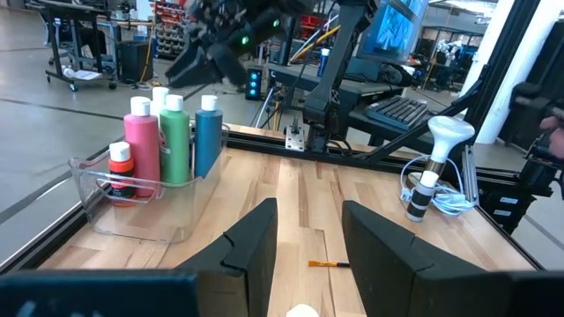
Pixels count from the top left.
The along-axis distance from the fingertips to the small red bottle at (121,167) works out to twelve inches.
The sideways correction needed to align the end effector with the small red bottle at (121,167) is ten inches left.
